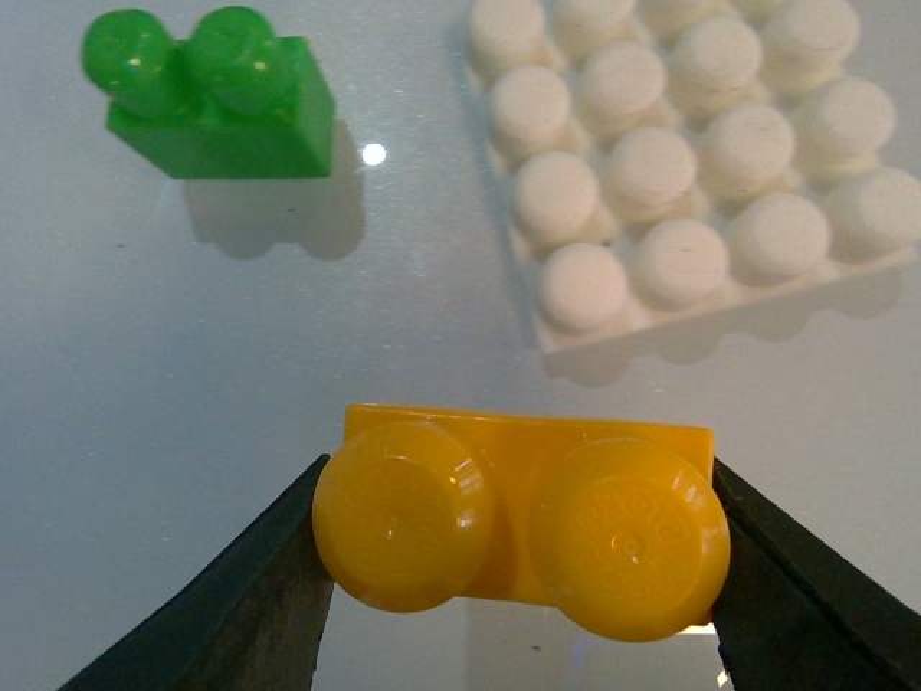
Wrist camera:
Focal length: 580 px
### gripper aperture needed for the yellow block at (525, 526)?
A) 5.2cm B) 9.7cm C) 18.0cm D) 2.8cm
D

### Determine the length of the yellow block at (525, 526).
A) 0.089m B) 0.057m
B

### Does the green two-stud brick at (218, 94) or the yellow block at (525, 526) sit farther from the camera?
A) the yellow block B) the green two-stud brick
B

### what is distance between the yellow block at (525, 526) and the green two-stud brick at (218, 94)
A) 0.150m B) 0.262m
A

